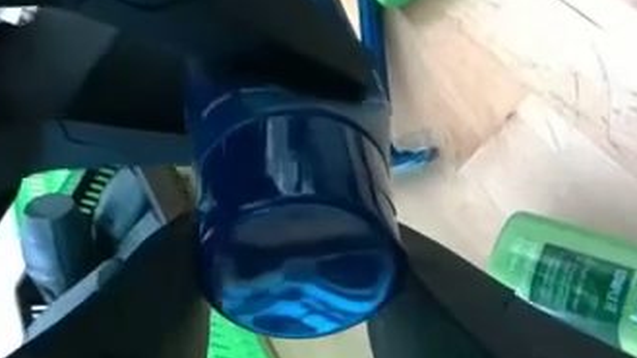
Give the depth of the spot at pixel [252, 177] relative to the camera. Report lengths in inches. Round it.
around 4 in
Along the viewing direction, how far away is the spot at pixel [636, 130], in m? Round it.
around 0.24 m
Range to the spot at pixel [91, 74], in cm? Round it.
around 12 cm
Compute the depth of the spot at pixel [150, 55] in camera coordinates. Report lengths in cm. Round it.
around 13 cm
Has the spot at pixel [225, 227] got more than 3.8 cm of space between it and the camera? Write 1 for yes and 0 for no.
1
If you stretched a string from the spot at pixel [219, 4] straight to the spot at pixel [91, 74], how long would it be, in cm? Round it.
around 4 cm
